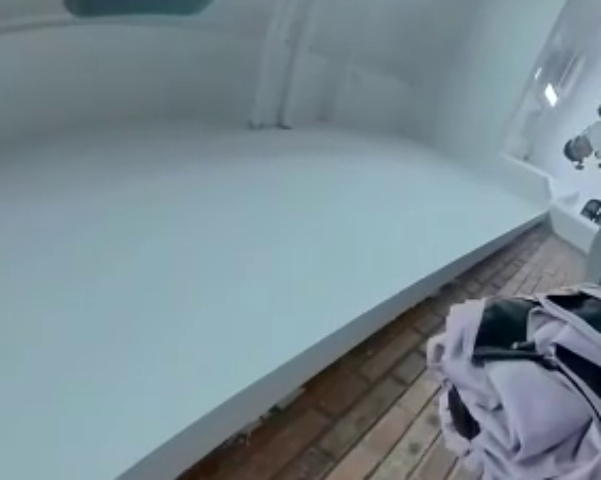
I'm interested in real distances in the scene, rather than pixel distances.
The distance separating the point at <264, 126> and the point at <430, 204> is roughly 98.4 cm.
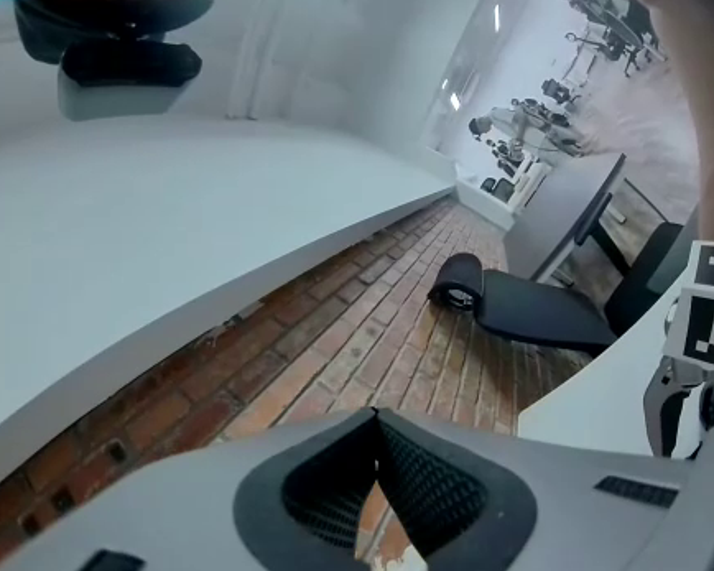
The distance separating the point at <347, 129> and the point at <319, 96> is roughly 56.0 cm.
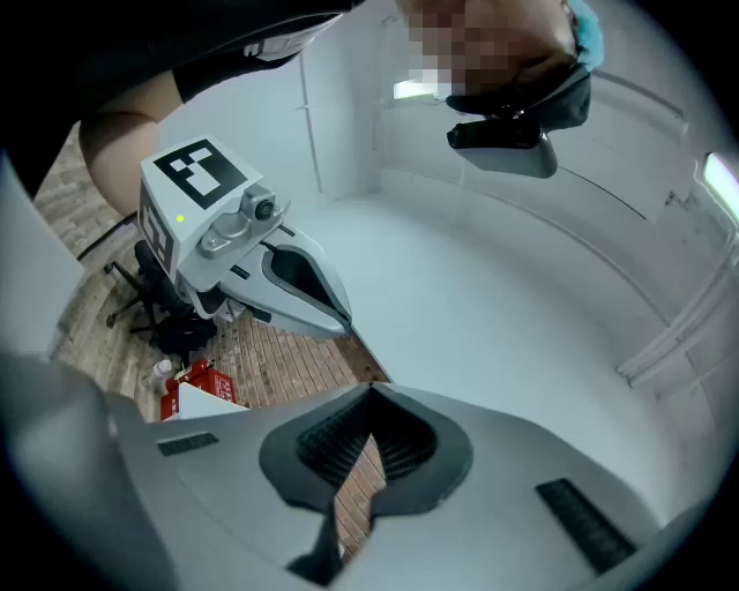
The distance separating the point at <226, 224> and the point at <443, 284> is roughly 124.9 cm.
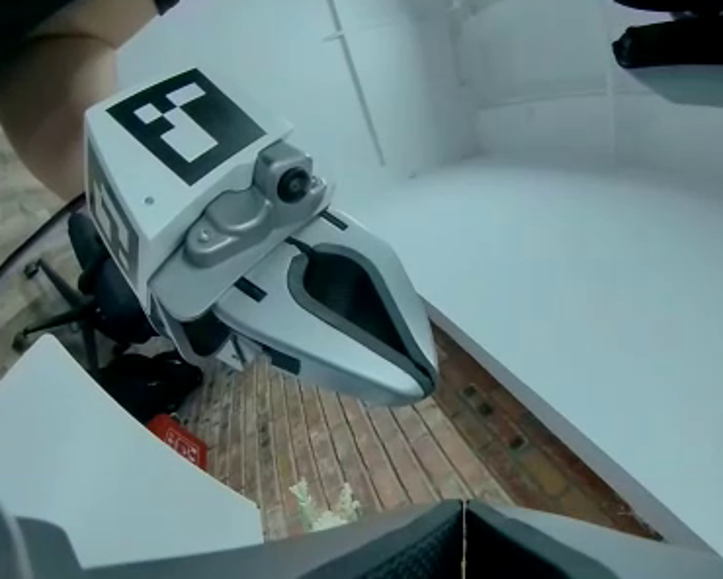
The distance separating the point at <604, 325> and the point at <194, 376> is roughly 161.0 cm.
